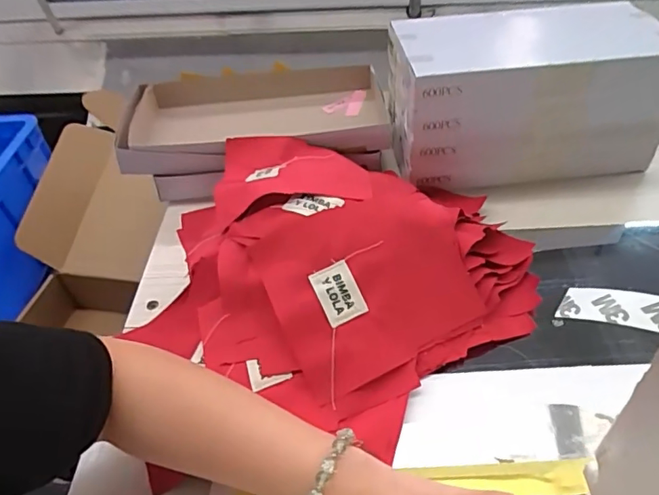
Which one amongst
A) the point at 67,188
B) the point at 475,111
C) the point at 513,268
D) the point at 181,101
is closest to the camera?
the point at 513,268

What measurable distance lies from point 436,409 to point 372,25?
996mm

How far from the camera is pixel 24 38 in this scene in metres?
1.14

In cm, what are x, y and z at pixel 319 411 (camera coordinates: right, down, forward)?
(-0.8, 12.9, 40.4)

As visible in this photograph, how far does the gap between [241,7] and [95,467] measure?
985 millimetres

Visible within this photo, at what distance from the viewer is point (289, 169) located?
53.3cm

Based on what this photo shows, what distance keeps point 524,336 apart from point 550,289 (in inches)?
2.51

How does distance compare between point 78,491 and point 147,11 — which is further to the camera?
point 147,11

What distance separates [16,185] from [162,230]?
0.39 m

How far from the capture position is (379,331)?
42.5 cm

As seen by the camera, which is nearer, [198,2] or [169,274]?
[169,274]

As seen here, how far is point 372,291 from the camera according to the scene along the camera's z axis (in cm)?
44.0

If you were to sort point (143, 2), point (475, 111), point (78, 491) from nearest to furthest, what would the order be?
point (78, 491), point (475, 111), point (143, 2)

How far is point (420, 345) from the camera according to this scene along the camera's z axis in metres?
0.43

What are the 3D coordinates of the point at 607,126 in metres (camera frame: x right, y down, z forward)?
(0.321, -0.140, 0.571)

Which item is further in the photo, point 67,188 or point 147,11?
point 147,11

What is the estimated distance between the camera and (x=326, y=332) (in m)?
0.42

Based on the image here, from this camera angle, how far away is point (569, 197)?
2.007 feet

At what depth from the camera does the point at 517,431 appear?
38.5 cm

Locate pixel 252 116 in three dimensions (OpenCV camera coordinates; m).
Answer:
(-0.106, -0.181, 0.704)

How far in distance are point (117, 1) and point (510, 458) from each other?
3.572 ft

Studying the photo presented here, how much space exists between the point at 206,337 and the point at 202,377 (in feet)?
0.30

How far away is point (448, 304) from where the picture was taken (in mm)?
440
